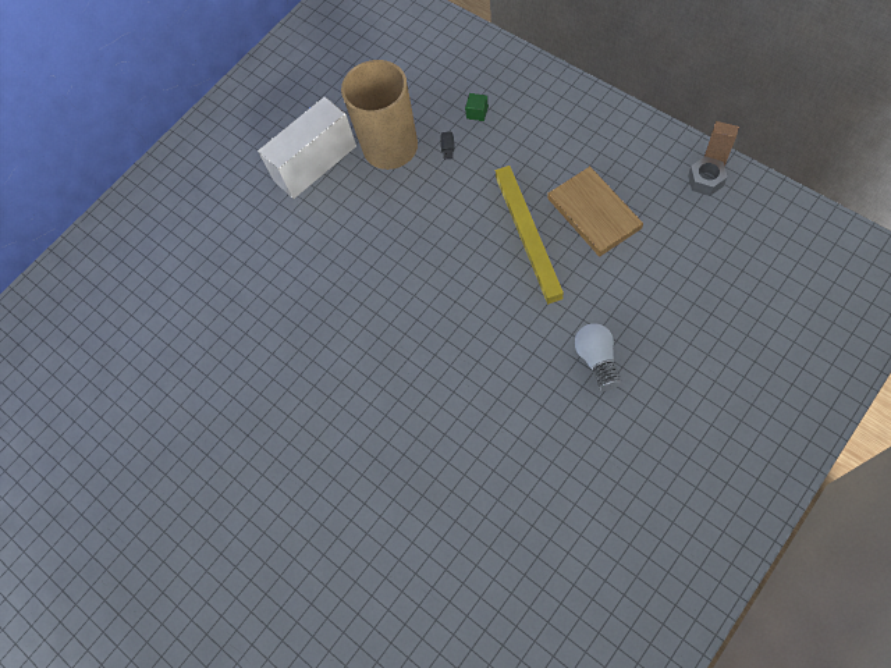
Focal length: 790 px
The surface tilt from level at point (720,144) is 90°.
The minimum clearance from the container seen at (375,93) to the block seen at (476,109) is 7 centimetres.
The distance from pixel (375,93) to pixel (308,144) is 11 centimetres.
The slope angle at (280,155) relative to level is 1°.
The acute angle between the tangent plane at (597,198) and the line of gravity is 90°.
